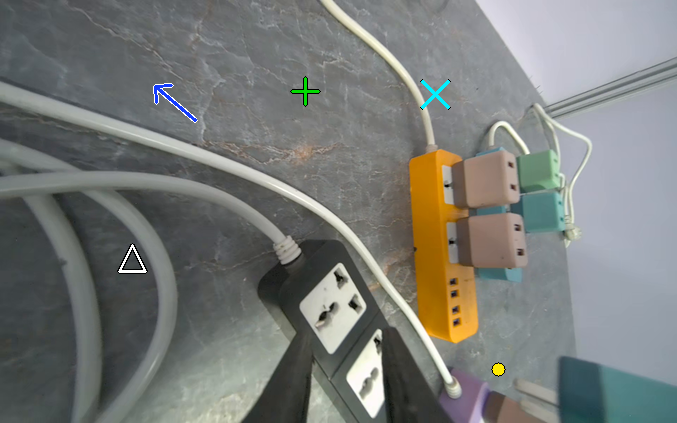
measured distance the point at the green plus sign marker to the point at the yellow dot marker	37.1 centimeters
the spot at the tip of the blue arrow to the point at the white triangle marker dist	8.2 centimeters
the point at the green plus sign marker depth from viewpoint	17.8 centimeters
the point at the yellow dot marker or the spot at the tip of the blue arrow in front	The spot at the tip of the blue arrow
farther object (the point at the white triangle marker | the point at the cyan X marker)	The point at the cyan X marker
